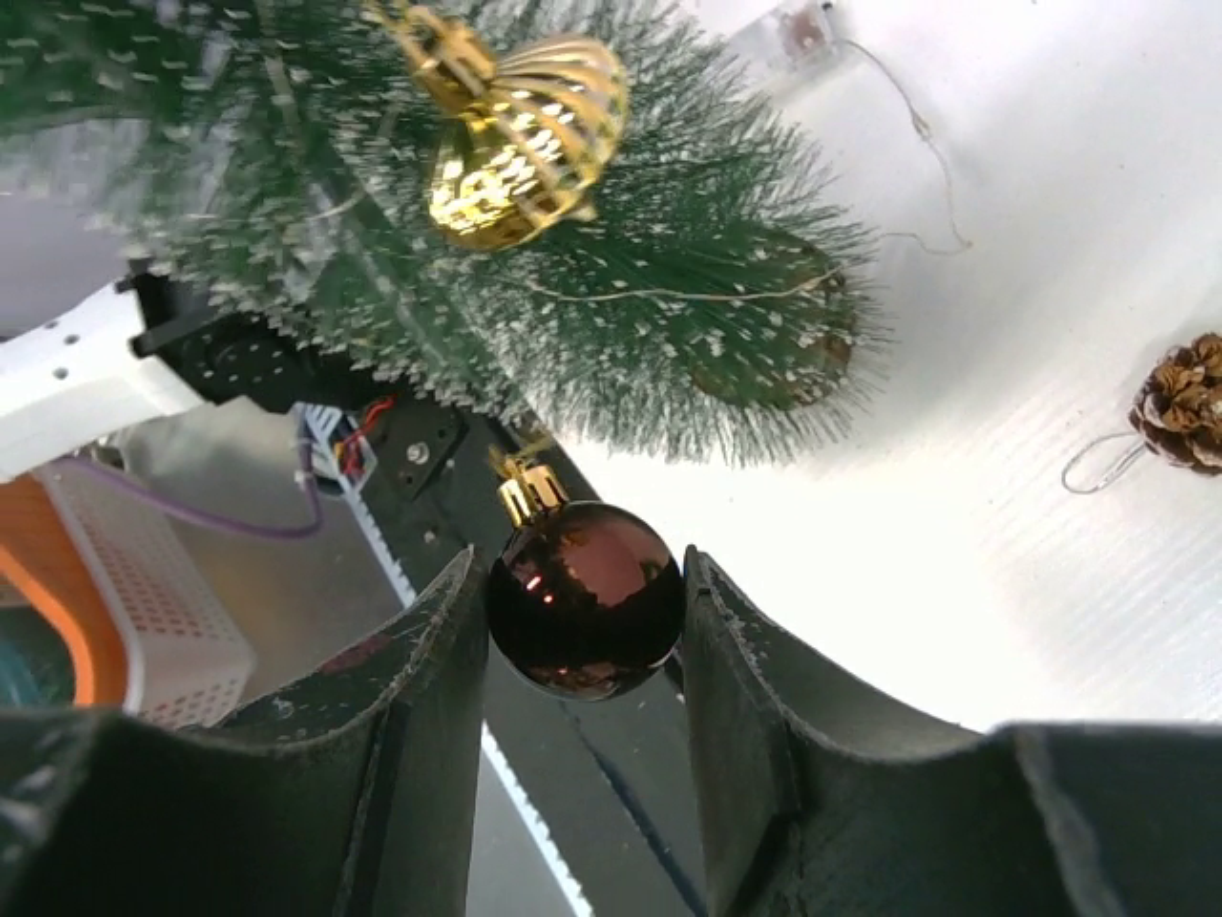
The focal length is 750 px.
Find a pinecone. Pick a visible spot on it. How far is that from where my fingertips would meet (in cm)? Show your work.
Where the fingertips would meet: pixel (592, 566), depth ≈ 14.9 cm
Pinecone: pixel (1177, 405), depth ≈ 22.6 cm
Forward = object depth − fingertip depth = 22.6 − 14.9 = 7.7 cm
Right of the fingertips ≈ 17.7 cm
Down from the fingertips ≈ -3.8 cm
Straight-line distance = √(forward² + right² + down²) = √(7.7² + 17.7² + (-3.8)²) = 19.7 cm
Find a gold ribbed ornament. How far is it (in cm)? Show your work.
Location: (537, 115)
Edge pixels: (447, 123), (625, 72)
Apparent size = √((625 − 447)² + (123 − 72)²) = 185 px
Physical size ≈ 3.2 cm
Depth = focal length × physical size / apparent size = 750 × 3.2 / 185 = 13.0 cm
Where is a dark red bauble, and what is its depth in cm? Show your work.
Location: (583, 583)
Edge pixels: (516, 531), (654, 669)
Apparent size = √((654 − 516)² + (669 − 531)²) = 195 px
Physical size ≈ 3.4 cm
Depth = focal length × physical size / apparent size = 750 × 3.4 / 195 = 13.1 cm
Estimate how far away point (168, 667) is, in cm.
48.7
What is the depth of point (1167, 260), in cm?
25.8
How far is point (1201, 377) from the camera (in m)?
0.224
